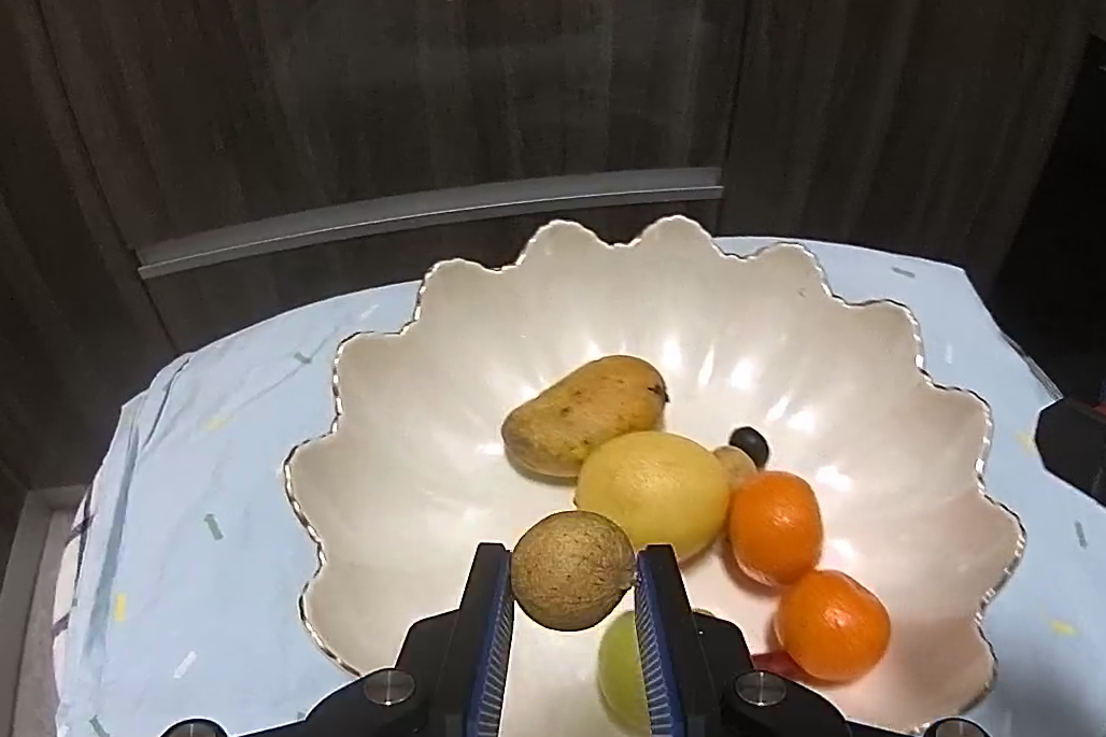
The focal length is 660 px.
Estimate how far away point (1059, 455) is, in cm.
12.1
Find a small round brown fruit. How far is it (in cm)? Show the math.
Pixel: (571, 568)
Opposite edges: (510, 571), (634, 571)
Size in the image = 634 - 510 = 124 px
Physical size ≈ 2.2 cm
Distance = focal length * physical size / size in the image = 660 * 2.2 / 124 = 11.7 cm
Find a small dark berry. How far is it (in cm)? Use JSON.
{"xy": [751, 443], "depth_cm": 29.1}
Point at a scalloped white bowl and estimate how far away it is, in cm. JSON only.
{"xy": [868, 401], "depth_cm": 29.4}
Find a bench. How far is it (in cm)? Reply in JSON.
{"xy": [216, 526], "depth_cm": 27.9}
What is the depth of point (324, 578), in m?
0.208
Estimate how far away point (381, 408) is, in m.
0.274
